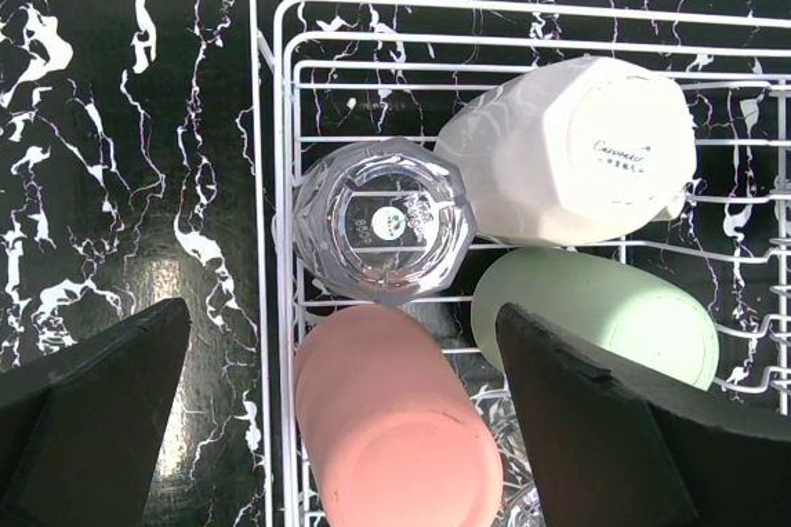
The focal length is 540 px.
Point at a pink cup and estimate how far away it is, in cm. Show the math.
Location: (399, 443)
Edge pixels: (311, 462), (476, 413)
Apparent span = sqrt((476 - 311)^2 + (462 - 413)^2) = 172 px
Physical span ≈ 5.8 cm
Distance from the camera = focal length * physical span / apparent span = 540 * 5.8 / 172 = 18.2 cm
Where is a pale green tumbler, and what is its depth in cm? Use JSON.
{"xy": [612, 304], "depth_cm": 20.6}
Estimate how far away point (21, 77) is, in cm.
29.3
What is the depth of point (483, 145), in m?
0.229
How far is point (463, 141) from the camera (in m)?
0.256
